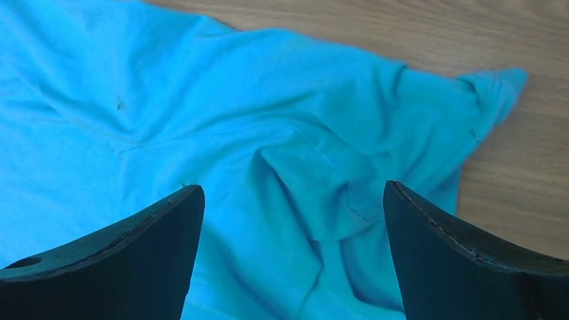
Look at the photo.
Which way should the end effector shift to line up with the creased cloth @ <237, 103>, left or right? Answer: Left
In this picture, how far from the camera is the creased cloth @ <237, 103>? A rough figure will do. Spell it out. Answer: Twenty-four centimetres
